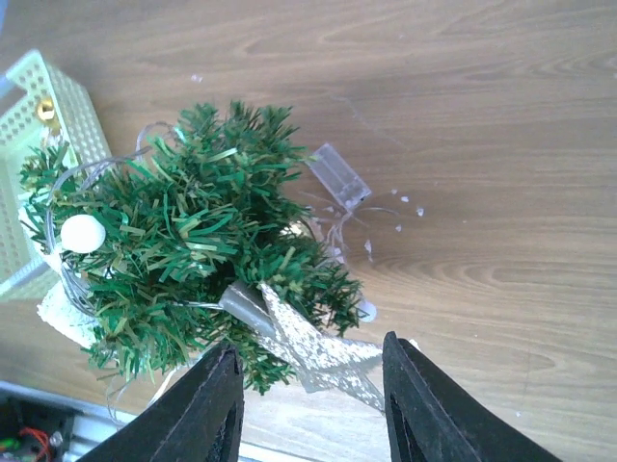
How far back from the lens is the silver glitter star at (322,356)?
About 18.6 cm
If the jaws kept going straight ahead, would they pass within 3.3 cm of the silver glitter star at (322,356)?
No
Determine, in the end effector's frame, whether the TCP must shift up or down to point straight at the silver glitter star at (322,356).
Down
